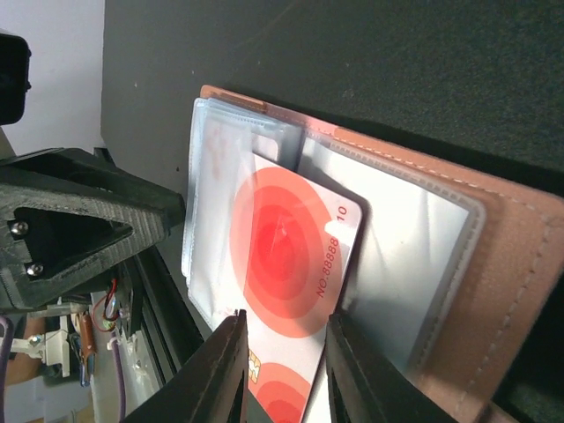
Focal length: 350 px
Question: How much distance lies between the point at (230,210) and the point at (304,392), point to point (centimetres)?
Answer: 6.8 cm

Question: How much distance lies between the point at (174,239) and the point at (181,137), point to point (centimetres)?
Answer: 7.0 cm

Question: How much distance lies between the point at (356,88) and the point at (373,47), point to point (centimetres)?
Answer: 1.1 cm

Question: I want to know how far the point at (230,210) is from the camera. I need it in centimetres.
Answer: 13.3 cm

Question: Between the point at (174,239) and the point at (304,392), which is nearer the lens?
Answer: The point at (304,392)

Question: depth of the point at (522,200)
I need it in centimetres.
Answer: 6.1 cm

Question: Determine whether the point at (356,88) or the point at (181,137) is closer to the camera.
Answer: The point at (356,88)

